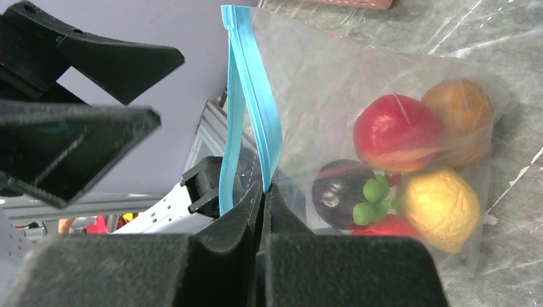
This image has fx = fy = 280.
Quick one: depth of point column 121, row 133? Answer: 16.4 cm from the camera.
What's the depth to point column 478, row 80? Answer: Roughly 28.8 cm from the viewpoint.
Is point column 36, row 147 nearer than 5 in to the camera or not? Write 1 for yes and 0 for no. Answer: 0
